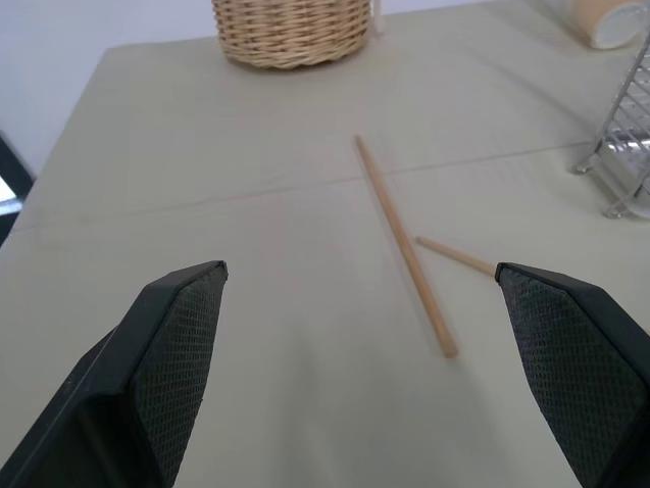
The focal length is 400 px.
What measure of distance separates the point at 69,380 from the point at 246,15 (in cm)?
47.8

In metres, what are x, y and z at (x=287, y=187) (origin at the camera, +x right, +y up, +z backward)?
(-0.030, 0.045, -0.326)

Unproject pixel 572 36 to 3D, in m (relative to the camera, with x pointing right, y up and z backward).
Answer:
(0.306, 0.257, -0.495)

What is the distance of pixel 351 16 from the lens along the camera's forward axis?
464 millimetres

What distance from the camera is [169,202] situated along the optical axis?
32.6cm

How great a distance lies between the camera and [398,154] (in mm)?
346

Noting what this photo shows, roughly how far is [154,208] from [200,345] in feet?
0.880

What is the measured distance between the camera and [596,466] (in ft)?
0.216

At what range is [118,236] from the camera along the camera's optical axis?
0.998ft

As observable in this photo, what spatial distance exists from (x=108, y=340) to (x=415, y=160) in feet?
1.008

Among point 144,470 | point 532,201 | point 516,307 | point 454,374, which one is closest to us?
point 144,470

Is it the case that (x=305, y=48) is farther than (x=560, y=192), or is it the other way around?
(x=305, y=48)

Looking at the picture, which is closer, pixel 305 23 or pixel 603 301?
pixel 603 301

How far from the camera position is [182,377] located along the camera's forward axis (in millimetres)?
73

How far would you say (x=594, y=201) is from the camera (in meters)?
0.289

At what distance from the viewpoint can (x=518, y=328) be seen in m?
0.093

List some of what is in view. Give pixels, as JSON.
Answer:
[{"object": "wire basket", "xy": [628, 142]}]
